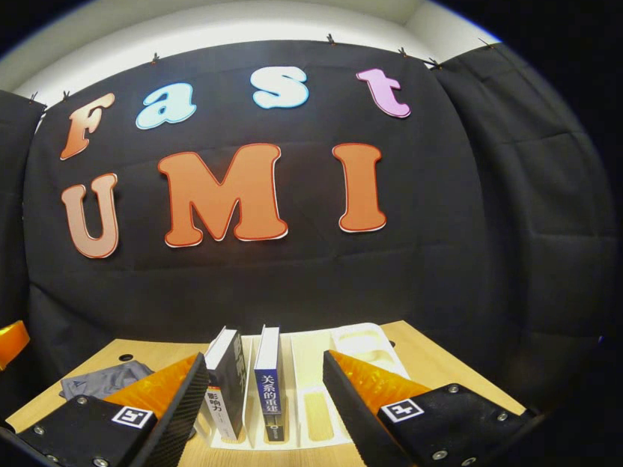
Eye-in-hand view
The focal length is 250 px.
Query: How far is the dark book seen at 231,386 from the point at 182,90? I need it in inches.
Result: 35.4
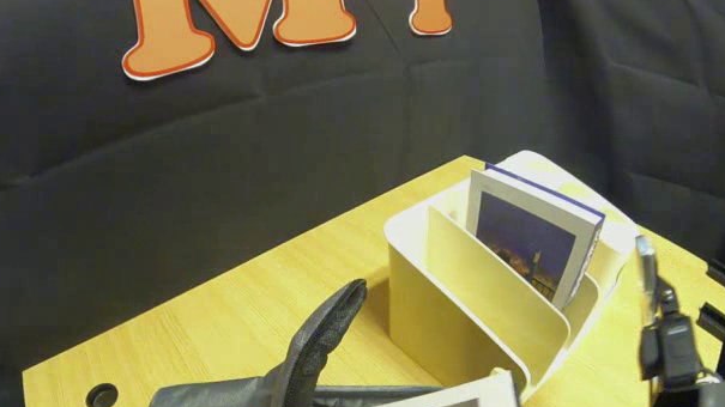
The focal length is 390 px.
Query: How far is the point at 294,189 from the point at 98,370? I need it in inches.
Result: 19.0
